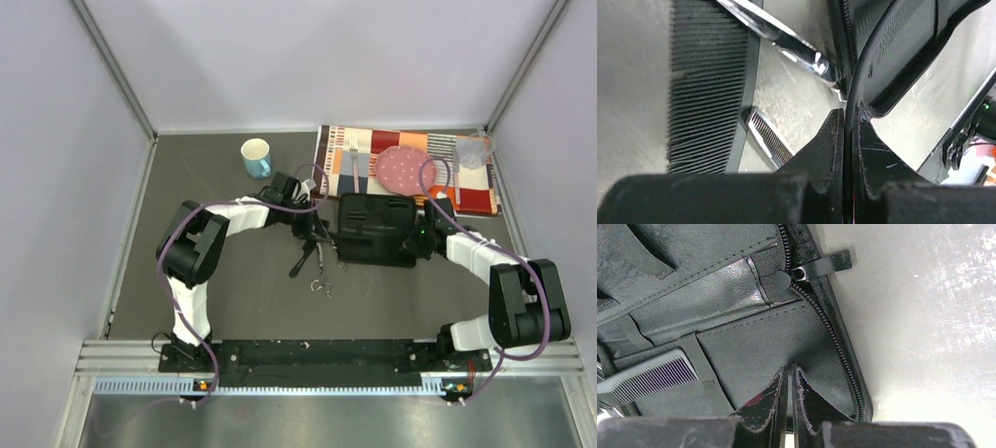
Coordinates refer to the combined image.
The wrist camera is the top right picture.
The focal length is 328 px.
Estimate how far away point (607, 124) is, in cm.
10.5
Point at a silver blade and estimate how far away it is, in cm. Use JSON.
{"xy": [771, 33], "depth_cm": 13.2}
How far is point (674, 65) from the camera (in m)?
0.115
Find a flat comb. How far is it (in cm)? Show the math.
Position in the image: (713, 43)
Edge pixels: (670, 43), (759, 46)
Apparent size = sqrt((759 - 670)^2 + (46 - 43)^2) = 89 px
Physical size ≈ 3.6 cm
Depth = focal length * physical size / apparent size = 328 * 3.6 / 89 = 13.3 cm
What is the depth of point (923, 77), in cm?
30.1
